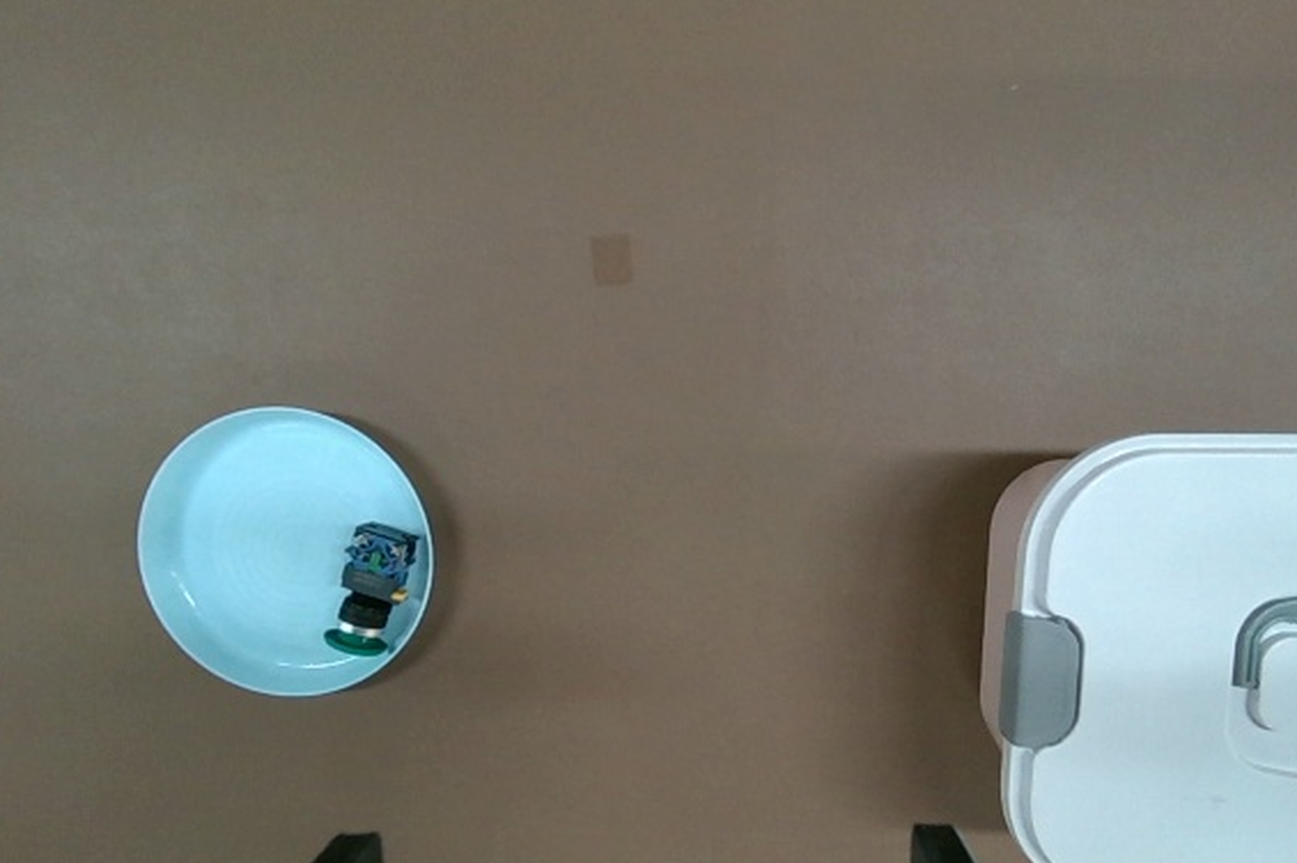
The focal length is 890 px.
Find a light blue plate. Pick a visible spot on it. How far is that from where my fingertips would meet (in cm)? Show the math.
Where the fingertips would meet: pixel (653, 844), depth ≈ 16.4 cm
Light blue plate: pixel (255, 503), depth ≈ 56.8 cm
Ahead = object depth - fingertip depth = 56.8 - 16.4 = 40.4 cm
Right of the fingertips ≈ -28.1 cm
Down from the fingertips ≈ -6.5 cm
Total distance = √(ahead² + right² + down²) = √(40.4² + (-28.1)² + (-6.5)²) = 49.6 cm
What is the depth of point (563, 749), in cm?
59.4
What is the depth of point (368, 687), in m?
0.588
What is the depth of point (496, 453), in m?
0.567
